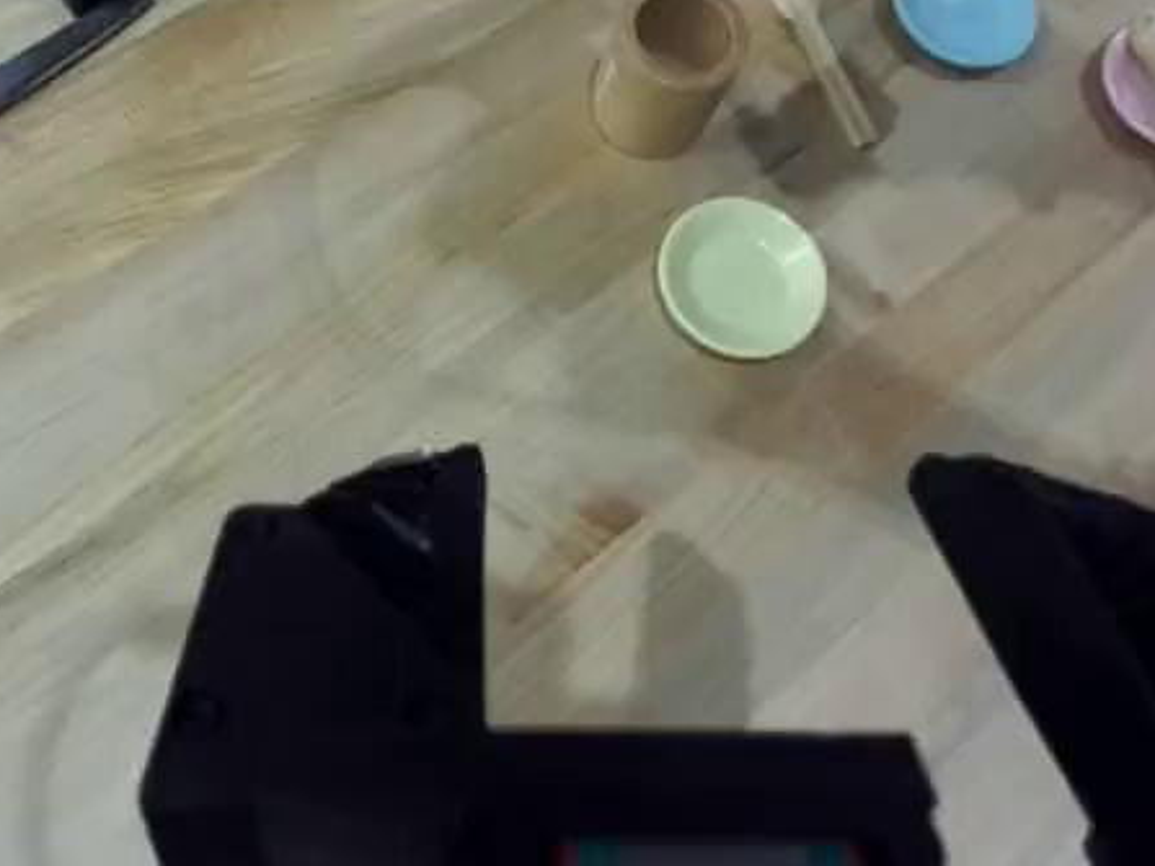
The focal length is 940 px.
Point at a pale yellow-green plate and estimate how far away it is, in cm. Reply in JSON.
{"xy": [740, 259], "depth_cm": 43.9}
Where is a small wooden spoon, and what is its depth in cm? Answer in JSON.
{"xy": [1153, 34], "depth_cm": 49.0}
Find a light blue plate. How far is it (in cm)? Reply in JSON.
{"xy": [965, 16], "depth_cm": 49.2}
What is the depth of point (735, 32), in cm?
41.0
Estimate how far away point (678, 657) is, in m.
0.39
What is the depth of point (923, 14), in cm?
48.8
